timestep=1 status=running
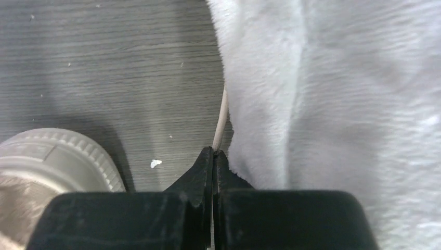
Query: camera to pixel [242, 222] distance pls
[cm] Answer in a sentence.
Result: It's roughly 3.2 cm from the lens.
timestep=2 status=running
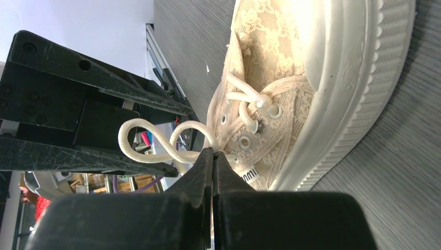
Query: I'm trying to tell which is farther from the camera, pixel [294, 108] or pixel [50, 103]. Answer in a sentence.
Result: That would be pixel [50, 103].
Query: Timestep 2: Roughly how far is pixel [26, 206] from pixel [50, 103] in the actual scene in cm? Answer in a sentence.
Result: They're about 453.7 cm apart.
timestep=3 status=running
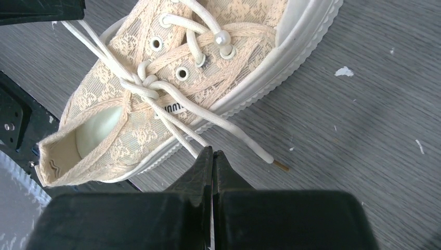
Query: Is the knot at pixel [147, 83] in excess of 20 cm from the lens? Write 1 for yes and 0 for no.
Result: 0
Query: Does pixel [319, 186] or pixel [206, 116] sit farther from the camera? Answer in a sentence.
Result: The more distant is pixel [319, 186].
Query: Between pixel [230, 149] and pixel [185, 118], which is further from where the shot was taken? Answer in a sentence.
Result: That's pixel [230, 149].
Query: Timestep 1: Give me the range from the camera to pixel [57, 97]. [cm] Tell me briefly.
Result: Close to 16.6 cm.
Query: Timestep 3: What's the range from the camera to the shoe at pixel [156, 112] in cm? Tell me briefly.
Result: Maybe 14.5 cm.
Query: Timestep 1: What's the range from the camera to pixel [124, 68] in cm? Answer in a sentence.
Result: I'd say 16.1 cm.
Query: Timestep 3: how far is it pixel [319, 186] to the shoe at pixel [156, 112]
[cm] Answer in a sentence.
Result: It's about 12.8 cm.
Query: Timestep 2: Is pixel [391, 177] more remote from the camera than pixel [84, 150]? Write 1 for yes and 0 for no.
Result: 0
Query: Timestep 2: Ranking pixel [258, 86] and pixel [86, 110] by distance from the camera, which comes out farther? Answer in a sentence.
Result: Pixel [86, 110] is deeper.
